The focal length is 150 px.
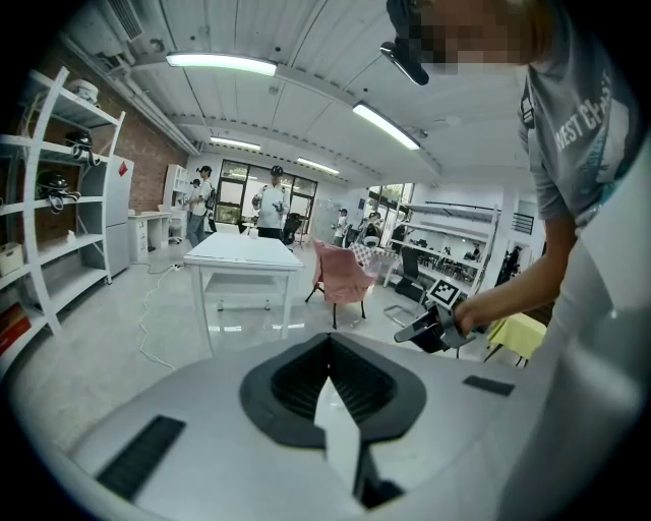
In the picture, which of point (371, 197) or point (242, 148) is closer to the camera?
point (242, 148)

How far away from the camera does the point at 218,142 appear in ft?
10.803

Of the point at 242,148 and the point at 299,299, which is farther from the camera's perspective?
the point at 242,148

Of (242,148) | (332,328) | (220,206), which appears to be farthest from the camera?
(220,206)

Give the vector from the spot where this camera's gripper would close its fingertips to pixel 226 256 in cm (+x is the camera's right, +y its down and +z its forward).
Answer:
(-50.8, -6.2, 58.3)

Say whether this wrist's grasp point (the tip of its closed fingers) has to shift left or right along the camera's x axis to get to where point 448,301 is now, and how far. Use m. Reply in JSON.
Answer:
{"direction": "right", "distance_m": 0.262}

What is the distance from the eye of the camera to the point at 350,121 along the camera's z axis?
207.7 centimetres

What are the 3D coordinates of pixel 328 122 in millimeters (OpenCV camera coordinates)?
(38, -2447, 2227)

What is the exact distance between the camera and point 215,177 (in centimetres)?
391.1

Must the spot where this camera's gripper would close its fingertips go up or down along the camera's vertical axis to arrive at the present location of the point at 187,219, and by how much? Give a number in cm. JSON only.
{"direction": "up", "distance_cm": 107.0}

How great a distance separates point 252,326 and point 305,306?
2.252ft

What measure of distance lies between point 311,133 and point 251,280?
10.795 feet

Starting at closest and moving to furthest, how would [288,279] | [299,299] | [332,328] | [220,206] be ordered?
[288,279]
[332,328]
[299,299]
[220,206]

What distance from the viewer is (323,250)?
4.709 feet

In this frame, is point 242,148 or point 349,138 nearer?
point 349,138

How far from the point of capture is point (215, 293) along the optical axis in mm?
702

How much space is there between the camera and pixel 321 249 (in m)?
1.463

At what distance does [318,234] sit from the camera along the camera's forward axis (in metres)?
5.407

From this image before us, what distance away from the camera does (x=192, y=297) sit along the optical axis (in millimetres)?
1350

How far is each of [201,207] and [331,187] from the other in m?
4.154

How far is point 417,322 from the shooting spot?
12.38 inches

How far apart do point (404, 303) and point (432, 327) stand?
8.342 ft

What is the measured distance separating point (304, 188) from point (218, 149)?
3.114m

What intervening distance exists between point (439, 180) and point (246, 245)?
4.323 meters

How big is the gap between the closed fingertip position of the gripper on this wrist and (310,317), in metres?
1.631

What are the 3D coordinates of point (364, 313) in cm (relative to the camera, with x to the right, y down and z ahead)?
(50.9, 72.9, 192.2)

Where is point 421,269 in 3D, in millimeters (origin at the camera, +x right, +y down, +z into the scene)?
(1928, 213, 2803)
